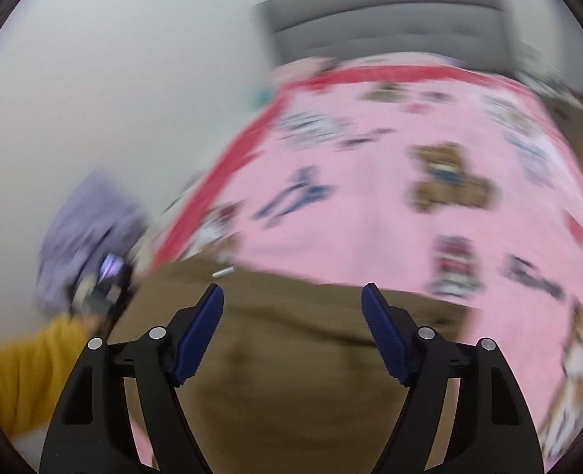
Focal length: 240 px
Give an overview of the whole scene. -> A bed with a pink cover, printed with teddy bears and other shapes and edged in red, fills much of the view, with a grey headboard behind it. An olive-brown cloth item lies in the foreground between and behind two black gripper fingers. A pale wall is at the left, with a lilac-grey fabric item and a blurry yellow shape near the left edge.
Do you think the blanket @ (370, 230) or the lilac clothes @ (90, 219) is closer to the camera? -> the blanket
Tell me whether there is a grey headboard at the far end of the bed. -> Yes, there is.
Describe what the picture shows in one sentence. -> Two black gripper fingers are in front of an olive-brown cloth item lying on a bed with a pink patterned cover.
